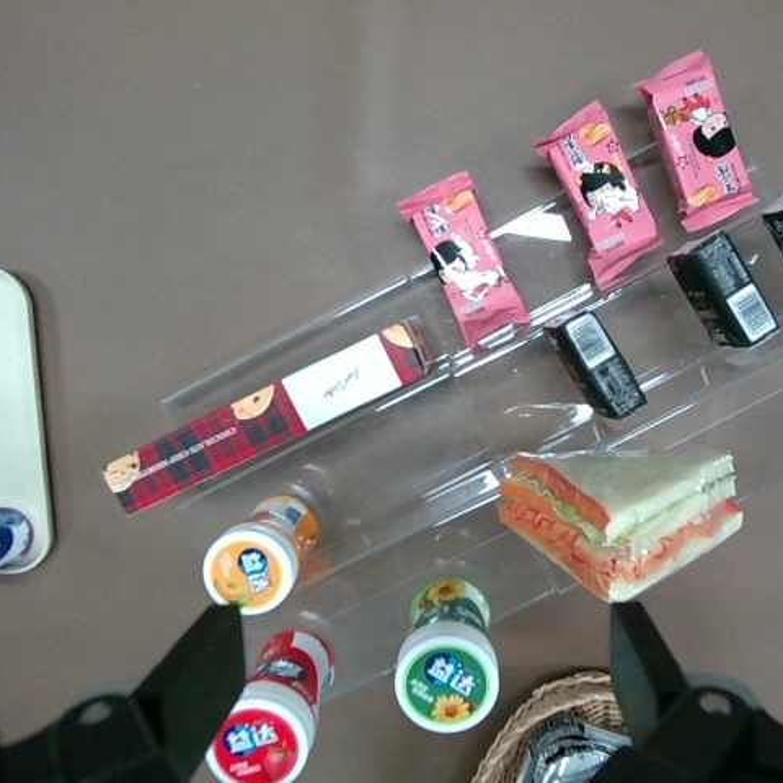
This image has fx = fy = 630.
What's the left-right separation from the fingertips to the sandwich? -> Right by 0.080 m
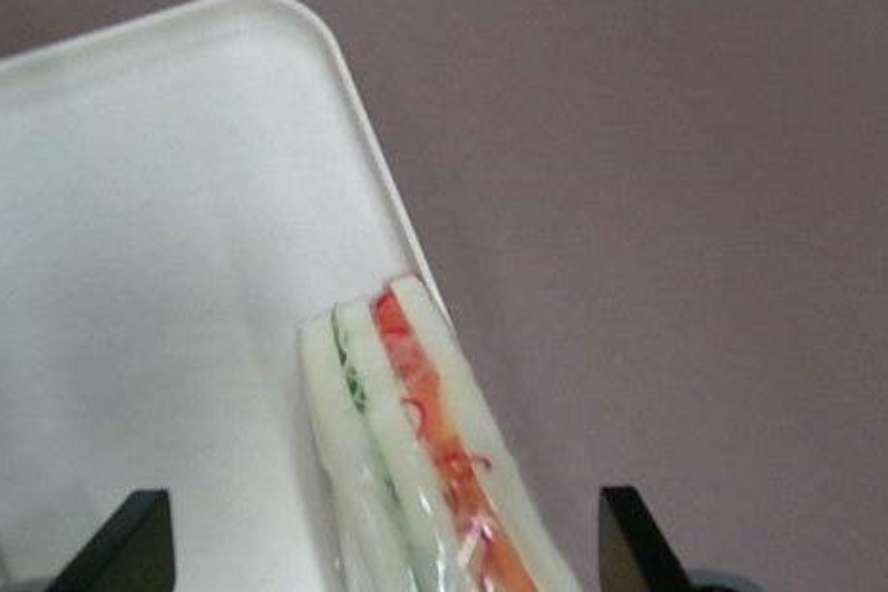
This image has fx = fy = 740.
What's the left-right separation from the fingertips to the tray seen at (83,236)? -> Left by 0.120 m
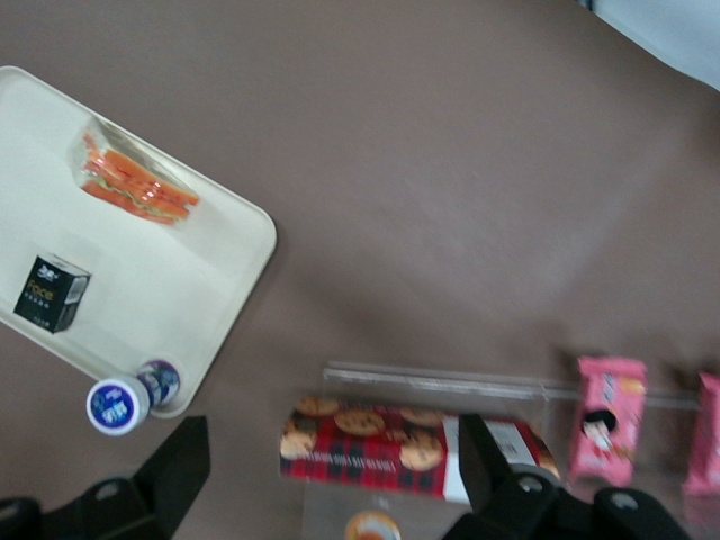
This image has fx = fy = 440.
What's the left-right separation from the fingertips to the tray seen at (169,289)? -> Left by 0.215 m
